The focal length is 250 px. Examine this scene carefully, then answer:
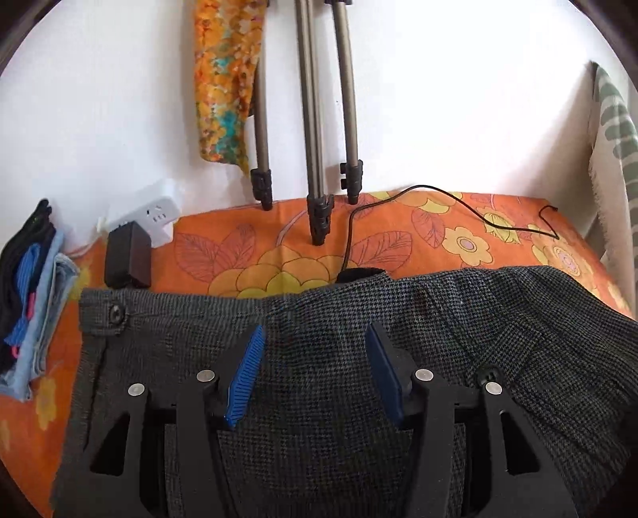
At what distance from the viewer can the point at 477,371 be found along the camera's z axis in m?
0.105

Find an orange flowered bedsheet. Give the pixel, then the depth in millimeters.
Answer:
(279,255), 229 millimeters

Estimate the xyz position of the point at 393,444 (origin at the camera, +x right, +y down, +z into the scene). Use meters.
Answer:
(0.038, 0.087, 0.090)

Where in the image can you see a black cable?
(454,197)

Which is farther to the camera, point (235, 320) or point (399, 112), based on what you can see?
point (399, 112)

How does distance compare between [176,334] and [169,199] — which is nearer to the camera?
[176,334]

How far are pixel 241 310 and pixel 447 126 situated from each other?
318 millimetres

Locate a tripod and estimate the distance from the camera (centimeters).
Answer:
(315, 120), 15.8 centimeters

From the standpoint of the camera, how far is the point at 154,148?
0.703ft

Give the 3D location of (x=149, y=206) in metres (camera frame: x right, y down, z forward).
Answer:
(-0.164, -0.058, 0.199)

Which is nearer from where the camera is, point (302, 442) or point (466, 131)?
point (302, 442)

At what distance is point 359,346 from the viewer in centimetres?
12.5

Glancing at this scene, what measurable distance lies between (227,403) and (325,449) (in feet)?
0.204

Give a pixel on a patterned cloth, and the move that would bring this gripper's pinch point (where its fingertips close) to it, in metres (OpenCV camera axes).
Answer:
(223,80), offset (-0.079, -0.198, 0.029)

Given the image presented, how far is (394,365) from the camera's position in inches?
3.15

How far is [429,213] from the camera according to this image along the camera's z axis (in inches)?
10.82

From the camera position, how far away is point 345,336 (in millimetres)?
129

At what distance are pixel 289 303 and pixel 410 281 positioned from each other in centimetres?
7.7

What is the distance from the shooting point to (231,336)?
129mm

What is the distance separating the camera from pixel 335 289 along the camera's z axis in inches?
5.86

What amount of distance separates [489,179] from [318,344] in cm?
38.3
